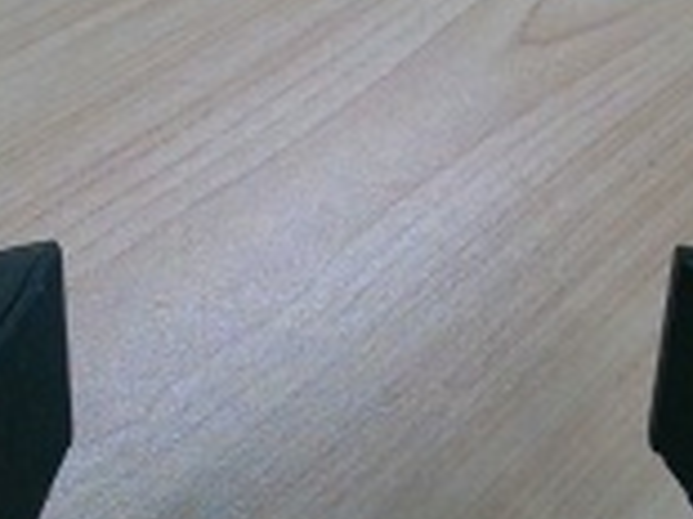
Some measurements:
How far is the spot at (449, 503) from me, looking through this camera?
12.5 centimeters
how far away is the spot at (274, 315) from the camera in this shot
13.8 centimeters
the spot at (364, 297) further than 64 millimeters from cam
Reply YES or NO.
YES
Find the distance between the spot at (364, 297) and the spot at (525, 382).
2.5 centimeters
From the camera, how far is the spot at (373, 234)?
14.8 centimeters
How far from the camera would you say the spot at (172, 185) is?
14.9 centimeters
